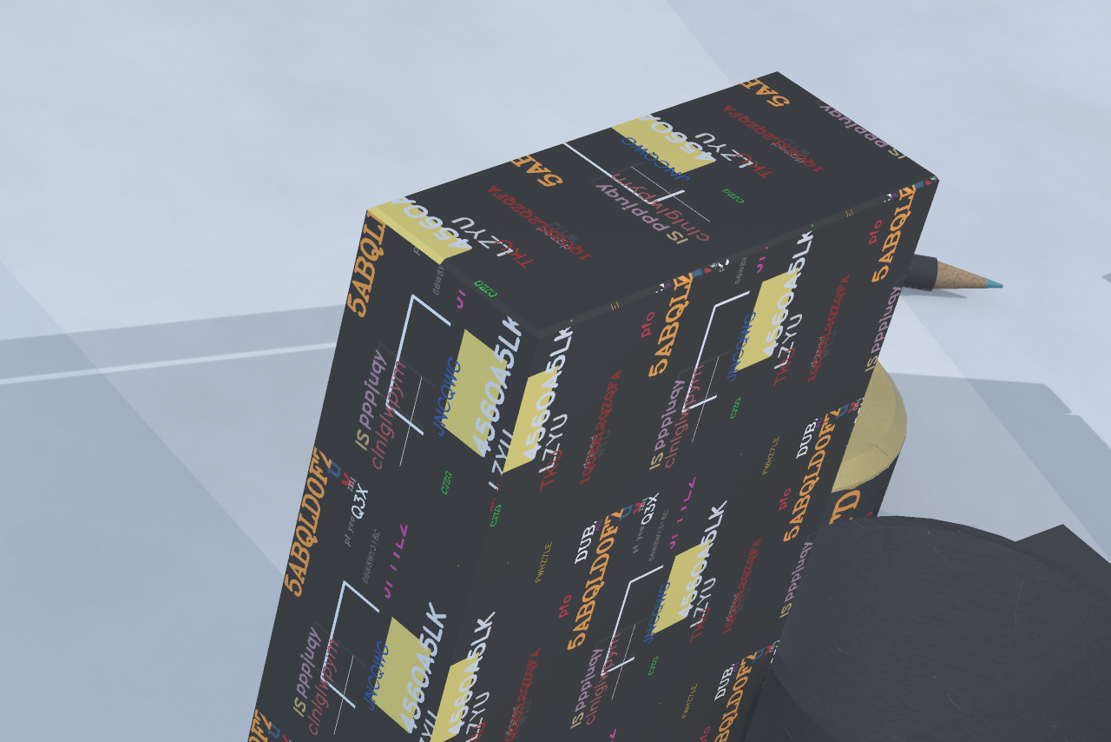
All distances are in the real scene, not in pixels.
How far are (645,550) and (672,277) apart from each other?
0.059 m

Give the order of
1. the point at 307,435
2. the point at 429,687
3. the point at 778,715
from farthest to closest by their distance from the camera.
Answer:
the point at 307,435 → the point at 778,715 → the point at 429,687

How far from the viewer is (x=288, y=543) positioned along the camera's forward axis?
68.8 centimetres

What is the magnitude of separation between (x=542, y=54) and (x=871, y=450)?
23.8 centimetres

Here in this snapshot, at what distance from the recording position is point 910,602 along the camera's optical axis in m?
0.606

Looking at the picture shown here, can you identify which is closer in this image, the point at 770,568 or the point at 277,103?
the point at 770,568

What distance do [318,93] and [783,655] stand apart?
314mm

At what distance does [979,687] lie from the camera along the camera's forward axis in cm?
61.2

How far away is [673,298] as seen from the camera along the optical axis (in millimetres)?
451

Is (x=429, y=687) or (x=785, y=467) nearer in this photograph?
(x=429, y=687)

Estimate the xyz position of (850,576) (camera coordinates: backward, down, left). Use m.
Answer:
(-0.598, 0.041, -0.058)

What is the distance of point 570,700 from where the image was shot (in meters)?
0.500

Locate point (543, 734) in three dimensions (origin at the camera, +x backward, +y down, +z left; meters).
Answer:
(-0.500, 0.060, 0.002)

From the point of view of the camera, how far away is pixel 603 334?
0.442 meters

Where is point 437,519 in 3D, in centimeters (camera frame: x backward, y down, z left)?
(-45.6, 2.2, 1.8)

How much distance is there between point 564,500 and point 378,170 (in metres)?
0.379

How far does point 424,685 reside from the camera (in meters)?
0.469

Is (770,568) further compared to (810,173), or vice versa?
(770,568)

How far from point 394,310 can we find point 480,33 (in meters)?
0.465

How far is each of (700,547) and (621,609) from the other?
19 millimetres

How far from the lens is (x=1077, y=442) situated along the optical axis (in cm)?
79.6

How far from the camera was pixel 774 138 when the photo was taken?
49.0cm

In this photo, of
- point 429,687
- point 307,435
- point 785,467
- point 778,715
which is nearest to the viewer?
point 429,687
